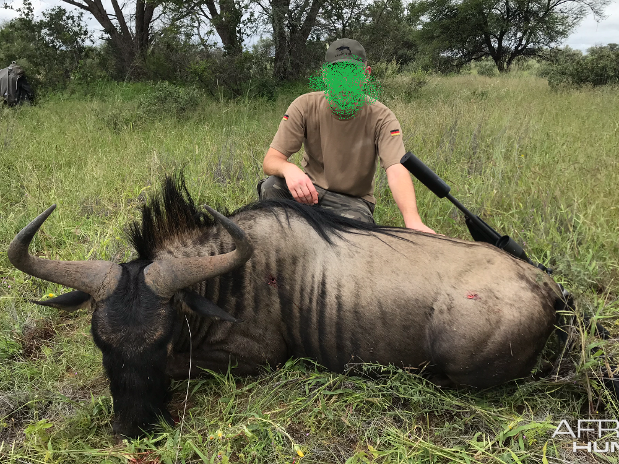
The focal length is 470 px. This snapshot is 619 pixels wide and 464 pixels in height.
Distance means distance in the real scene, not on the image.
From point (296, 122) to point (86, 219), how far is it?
216cm

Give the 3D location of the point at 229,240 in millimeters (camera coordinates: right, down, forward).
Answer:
(-433, 49, 2536)

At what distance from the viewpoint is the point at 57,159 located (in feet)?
18.5

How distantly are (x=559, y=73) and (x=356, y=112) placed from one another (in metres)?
9.85

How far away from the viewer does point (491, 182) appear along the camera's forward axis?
407cm

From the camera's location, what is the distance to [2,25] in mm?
13986

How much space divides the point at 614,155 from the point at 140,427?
4915 mm

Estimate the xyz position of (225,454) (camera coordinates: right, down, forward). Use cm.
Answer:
(-36, 96, 201)

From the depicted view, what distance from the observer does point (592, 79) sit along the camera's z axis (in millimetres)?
10668

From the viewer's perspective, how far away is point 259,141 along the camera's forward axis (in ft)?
18.9

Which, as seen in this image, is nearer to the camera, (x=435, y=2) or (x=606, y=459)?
(x=606, y=459)

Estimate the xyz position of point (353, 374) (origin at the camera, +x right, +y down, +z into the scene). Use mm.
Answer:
(237, 776, 2539)

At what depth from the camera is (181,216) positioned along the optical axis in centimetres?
258

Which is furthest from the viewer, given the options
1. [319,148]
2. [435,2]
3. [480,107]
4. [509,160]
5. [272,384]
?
[435,2]

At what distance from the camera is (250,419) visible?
7.25 ft

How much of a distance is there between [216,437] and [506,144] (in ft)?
14.5

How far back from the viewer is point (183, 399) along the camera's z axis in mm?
2480

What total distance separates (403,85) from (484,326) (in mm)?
7488

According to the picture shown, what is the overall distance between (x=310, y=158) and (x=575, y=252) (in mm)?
2040

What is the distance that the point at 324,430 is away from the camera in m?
2.21

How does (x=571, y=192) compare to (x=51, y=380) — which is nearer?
(x=51, y=380)

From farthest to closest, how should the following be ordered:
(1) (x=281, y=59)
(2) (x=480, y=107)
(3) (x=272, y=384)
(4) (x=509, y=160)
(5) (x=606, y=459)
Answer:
(1) (x=281, y=59) > (2) (x=480, y=107) > (4) (x=509, y=160) > (3) (x=272, y=384) > (5) (x=606, y=459)

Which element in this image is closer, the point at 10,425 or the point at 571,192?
the point at 10,425
